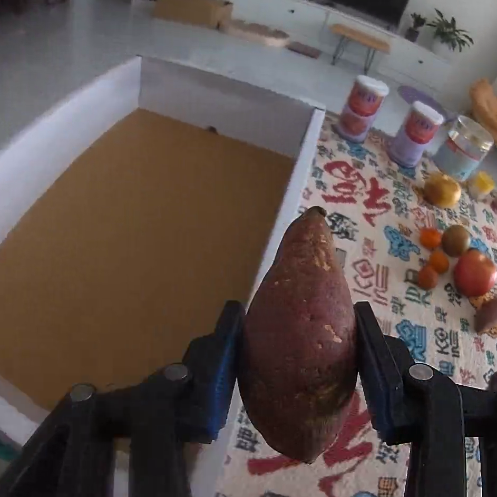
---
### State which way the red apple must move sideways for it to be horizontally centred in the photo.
left

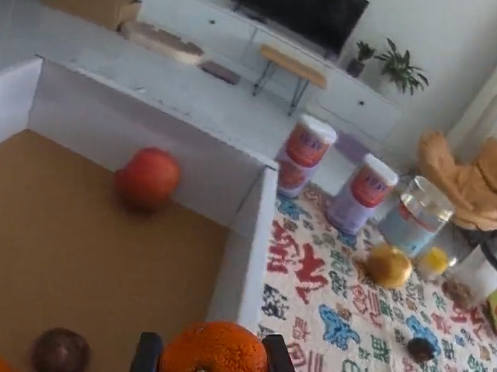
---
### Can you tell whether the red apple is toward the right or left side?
left

